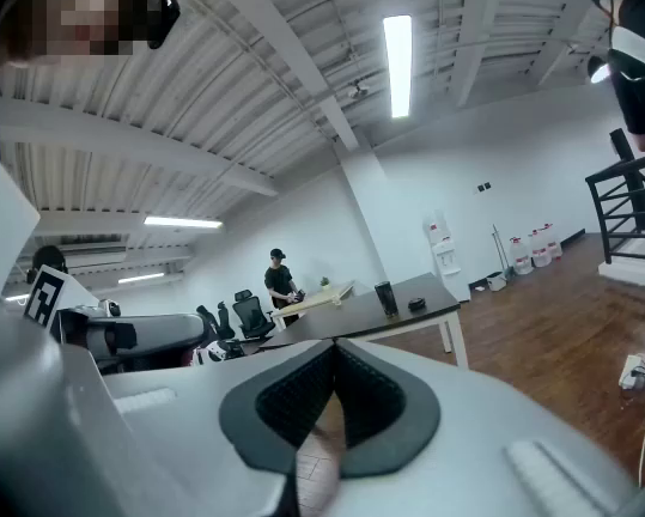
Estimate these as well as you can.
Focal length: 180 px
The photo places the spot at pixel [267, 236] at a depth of 10.4 feet.
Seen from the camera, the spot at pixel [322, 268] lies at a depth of 9.3 feet.
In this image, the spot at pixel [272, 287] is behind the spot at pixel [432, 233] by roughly 1.9 feet.
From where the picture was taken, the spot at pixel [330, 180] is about 8.6 feet away.
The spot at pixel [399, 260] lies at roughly 7.4 feet from the camera.
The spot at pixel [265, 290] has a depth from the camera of 10.9 feet.
